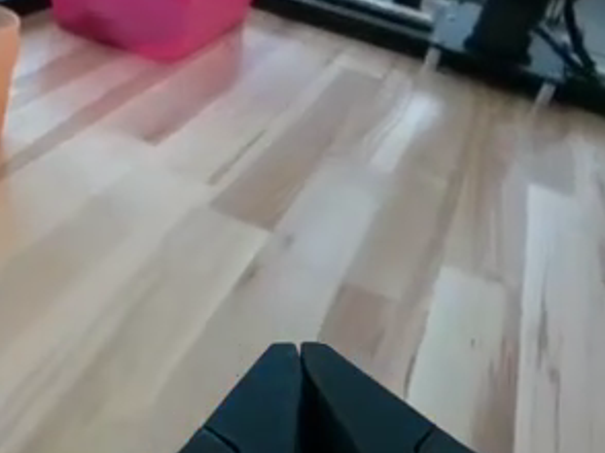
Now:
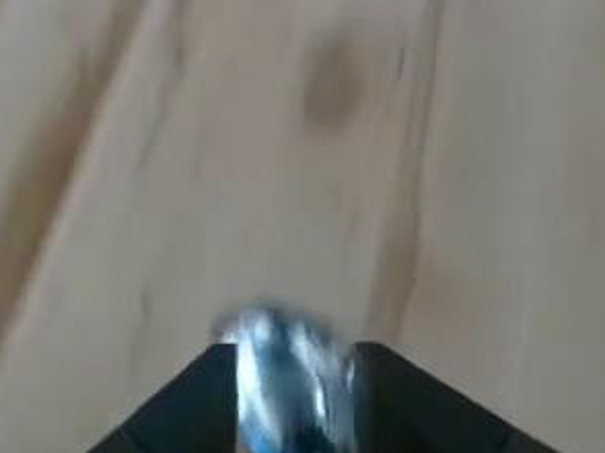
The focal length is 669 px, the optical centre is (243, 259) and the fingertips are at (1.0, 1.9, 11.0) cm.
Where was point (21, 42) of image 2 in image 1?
[446, 351]
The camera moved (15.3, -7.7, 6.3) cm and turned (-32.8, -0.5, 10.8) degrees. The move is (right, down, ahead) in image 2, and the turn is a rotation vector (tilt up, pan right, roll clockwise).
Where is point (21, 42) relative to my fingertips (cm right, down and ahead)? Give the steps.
Match in image 1: (446, 351)
Lens distortion: small
With the camera's turn undone = (446, 351) rotated by (32.8, 0.5, -10.8) degrees = (451, -98)
Parallax in x = 451 - 21 = 430 px
Pixels from centre = 451 - 243 = 208 px
Depth = (focal length × move right - pixels from centre × move ahead) / parallax = (669 × 15.3 - 208 × 6.3) / 430 = (10235.7 - 1310.4) / 430 = 8925.3 / 430 = 20.8 cm
Right of the camera = (x - centre x) × depth / focal length = (21 - 243) × 20.8 / 669 = -6.9 cm
Down from the camera = (y - centre y) × depth / focal length = (42 - 259) × 20.8 / 669 = -6.7 cm
From the fingertips = (right, down, depth) - fingertips = (-6.9, -6.7, 20.8) - (1.0, 1.9, 11.0) = (-7.9, -8.6, 9.8) cm
Would closing now pinch that exact spot? no
